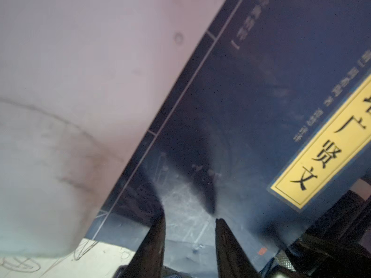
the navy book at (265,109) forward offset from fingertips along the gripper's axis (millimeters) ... 13
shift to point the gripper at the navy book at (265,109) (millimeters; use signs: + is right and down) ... +38, -64
